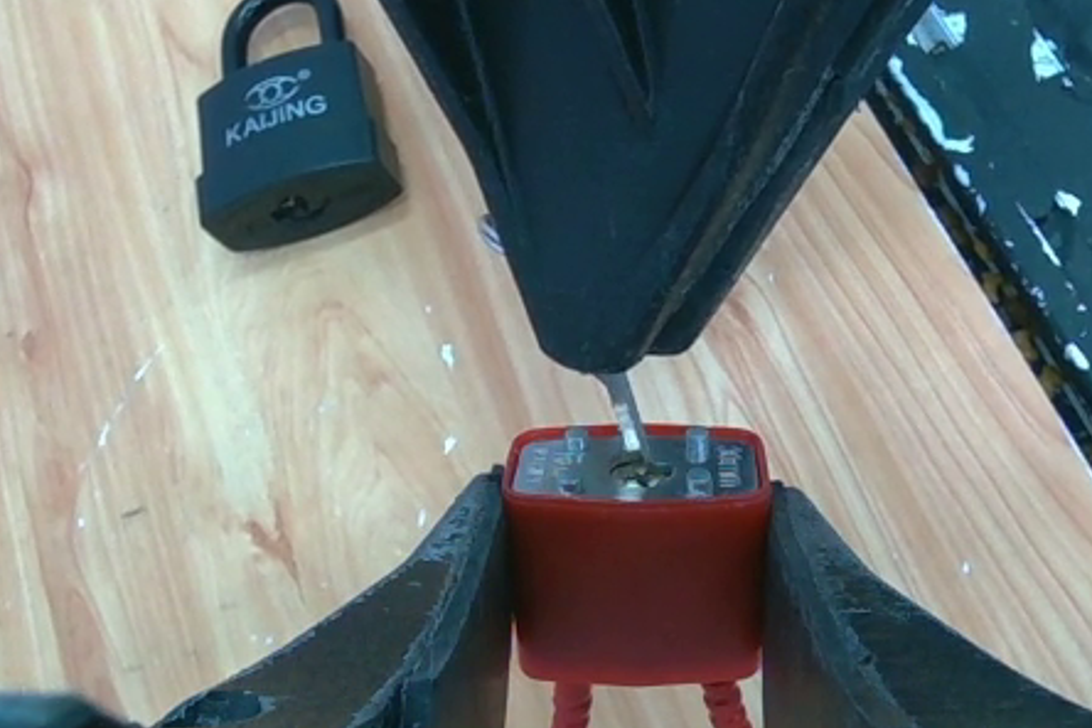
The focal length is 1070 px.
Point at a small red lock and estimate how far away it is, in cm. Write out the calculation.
Position in the image: (633, 525)
Endpoints: (637, 456), (637, 684)
Size in pixels = 684 - 456 = 228 px
Actual size ~ 3.0 cm
Distance from the camera = focal length * actual size / size in pixels = 1070 * 3.0 / 228 = 14.1 cm
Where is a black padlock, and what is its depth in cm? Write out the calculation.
Position in the image: (301, 161)
Endpoints: (201, 134), (374, 85)
Size in pixels = sqrt((374 - 201)**2 + (134 - 85)**2) = 180 px
Actual size ~ 5.3 cm
Distance from the camera = focal length * actual size / size in pixels = 1070 * 5.3 / 180 = 31.5 cm
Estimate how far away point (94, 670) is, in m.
0.295
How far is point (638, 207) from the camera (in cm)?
10.9
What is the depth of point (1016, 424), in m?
0.266
